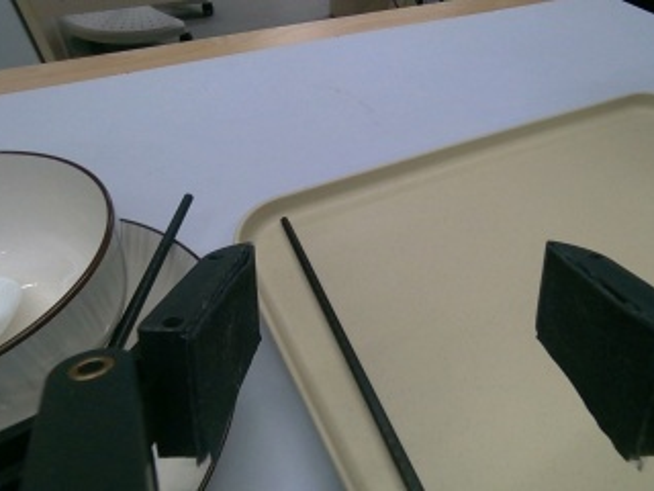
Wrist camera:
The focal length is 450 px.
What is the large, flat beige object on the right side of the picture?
A serving tray
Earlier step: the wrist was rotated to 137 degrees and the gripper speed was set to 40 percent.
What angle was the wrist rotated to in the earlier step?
137 degrees
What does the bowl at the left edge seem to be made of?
Glazed ceramic
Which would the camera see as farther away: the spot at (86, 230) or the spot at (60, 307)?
spot at (86, 230)
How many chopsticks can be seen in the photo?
There are two chopsticks.
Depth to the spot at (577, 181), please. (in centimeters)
28.7
